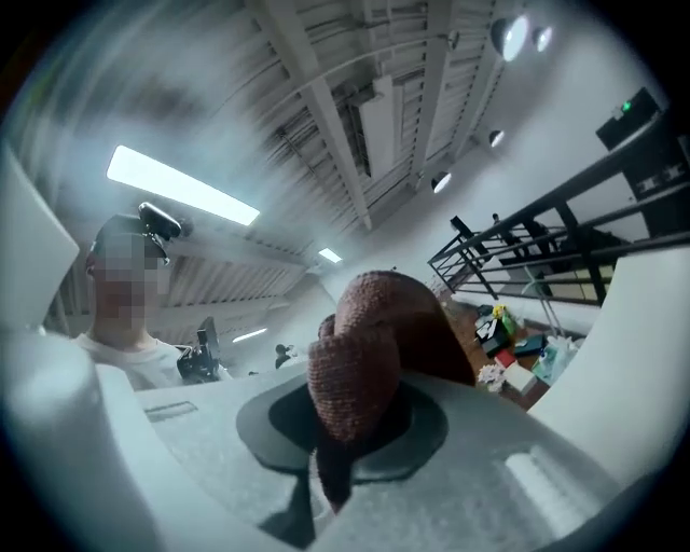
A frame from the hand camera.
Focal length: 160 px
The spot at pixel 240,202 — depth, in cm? About 109.7 centimeters.
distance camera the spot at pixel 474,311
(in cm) About 211.1 centimeters.
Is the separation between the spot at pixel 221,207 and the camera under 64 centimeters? Nope.
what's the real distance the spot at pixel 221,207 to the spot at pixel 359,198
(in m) About 2.427 meters.
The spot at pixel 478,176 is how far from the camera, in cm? About 369.3 centimeters.
